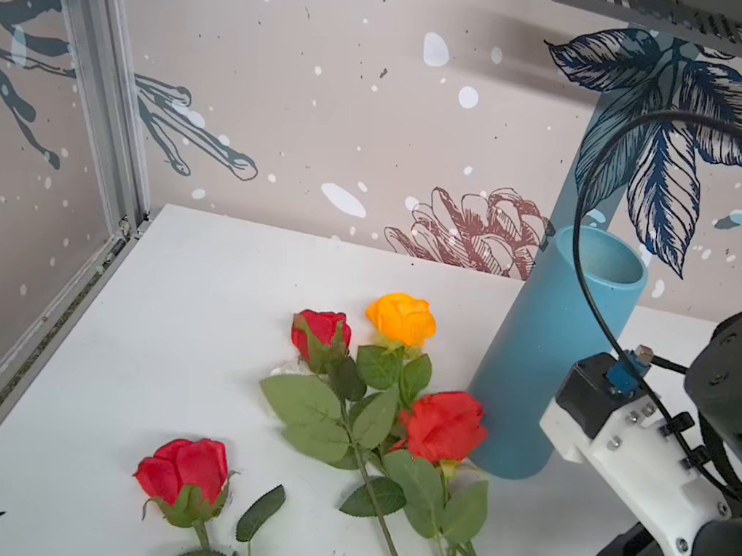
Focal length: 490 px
Depth estimate for the red rose at (443, 418), please. Answer in a sentence.
Answer: From where the picture was taken, the red rose at (443, 418) is about 39.9 cm away.
To grasp the red rose at (443, 418), what opening width is needed? Answer in a sentence.
Answer: The span of the red rose at (443, 418) from edge to edge is 6.1 cm.
In the actual world, the blue vase at (549, 332) is how far from the red rose at (443, 418)? Answer in a sentence.
Answer: As the crow flies, the blue vase at (549, 332) to the red rose at (443, 418) is 10.6 cm.
What's the distance from my viewpoint to the blue vase at (549, 332)? Answer in a sentence.
Answer: The blue vase at (549, 332) has a depth from the camera of 36.0 cm.
